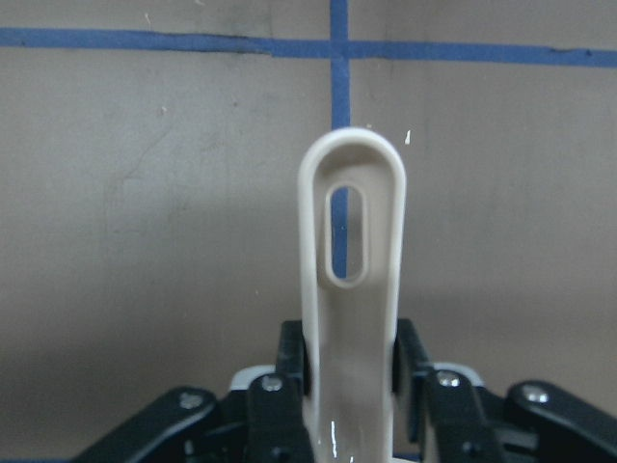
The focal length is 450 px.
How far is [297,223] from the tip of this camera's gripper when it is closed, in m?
0.106

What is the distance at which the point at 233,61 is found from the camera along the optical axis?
24.7cm

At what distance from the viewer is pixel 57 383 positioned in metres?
0.251

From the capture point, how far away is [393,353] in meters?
0.144

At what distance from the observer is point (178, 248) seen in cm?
25.1

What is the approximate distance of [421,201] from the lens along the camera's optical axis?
0.258 m

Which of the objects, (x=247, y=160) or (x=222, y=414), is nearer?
(x=222, y=414)

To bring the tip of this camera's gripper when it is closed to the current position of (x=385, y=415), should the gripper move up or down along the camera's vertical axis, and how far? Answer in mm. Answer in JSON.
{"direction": "down", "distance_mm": 23}

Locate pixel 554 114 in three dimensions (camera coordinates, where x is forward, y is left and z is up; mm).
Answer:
(259, -138, 67)

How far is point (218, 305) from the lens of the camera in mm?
254

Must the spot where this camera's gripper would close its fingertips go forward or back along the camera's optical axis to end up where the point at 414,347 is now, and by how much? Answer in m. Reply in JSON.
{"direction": "back", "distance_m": 0.028}

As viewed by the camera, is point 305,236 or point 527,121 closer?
point 305,236

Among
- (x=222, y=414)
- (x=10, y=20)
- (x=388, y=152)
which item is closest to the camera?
(x=222, y=414)

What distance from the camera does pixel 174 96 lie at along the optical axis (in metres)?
0.246

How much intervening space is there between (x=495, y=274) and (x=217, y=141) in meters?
0.176

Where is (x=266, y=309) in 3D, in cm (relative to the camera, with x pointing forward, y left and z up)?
(25.6, 2.8, -4.5)

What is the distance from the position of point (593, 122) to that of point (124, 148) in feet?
0.875

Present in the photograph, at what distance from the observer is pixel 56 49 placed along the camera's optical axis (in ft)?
0.789

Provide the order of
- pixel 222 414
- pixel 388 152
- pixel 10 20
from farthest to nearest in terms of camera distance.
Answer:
pixel 10 20
pixel 388 152
pixel 222 414

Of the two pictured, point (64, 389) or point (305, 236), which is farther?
point (64, 389)

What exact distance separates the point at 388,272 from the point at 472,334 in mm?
150

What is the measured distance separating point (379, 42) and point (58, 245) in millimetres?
210

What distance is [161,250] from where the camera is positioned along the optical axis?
25.0 cm

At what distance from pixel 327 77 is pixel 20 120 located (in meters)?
0.167

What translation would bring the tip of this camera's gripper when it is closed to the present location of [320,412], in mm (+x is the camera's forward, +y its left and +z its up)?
(6, 10, -28)

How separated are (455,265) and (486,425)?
185 mm

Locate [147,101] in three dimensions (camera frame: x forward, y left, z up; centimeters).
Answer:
(24.5, 9.2, 7.0)
